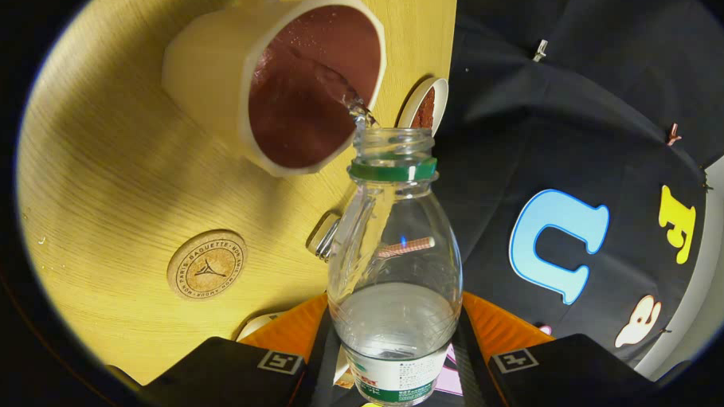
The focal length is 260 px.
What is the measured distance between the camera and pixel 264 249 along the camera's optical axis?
1.140ft

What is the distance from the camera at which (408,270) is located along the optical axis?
0.093 metres

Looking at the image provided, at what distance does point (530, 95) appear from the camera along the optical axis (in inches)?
27.83

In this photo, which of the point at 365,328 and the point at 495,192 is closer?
the point at 365,328

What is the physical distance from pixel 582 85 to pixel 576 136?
0.270 metres

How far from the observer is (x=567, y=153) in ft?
2.012

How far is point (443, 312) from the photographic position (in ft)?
0.310

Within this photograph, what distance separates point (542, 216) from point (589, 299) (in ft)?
1.102

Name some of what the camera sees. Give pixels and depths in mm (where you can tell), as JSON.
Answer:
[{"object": "round cork coaster", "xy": [207, 264], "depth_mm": 255}, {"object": "wooden worktop", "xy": [121, 158]}, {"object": "clear bottle", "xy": [395, 270]}, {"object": "cream cup", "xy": [279, 82]}]

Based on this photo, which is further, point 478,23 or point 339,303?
point 478,23

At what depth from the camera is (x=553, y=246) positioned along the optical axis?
0.541m

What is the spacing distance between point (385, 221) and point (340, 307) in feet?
0.159

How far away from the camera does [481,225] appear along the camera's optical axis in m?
0.608

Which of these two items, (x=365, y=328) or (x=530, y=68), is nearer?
(x=365, y=328)

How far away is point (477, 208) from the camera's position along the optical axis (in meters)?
0.627

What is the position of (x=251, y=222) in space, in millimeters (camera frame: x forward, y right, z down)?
(298, -135, 28)

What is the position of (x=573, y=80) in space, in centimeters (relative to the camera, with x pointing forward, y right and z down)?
(62.0, 77.2, -51.6)

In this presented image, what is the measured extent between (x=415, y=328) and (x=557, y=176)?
0.754 meters
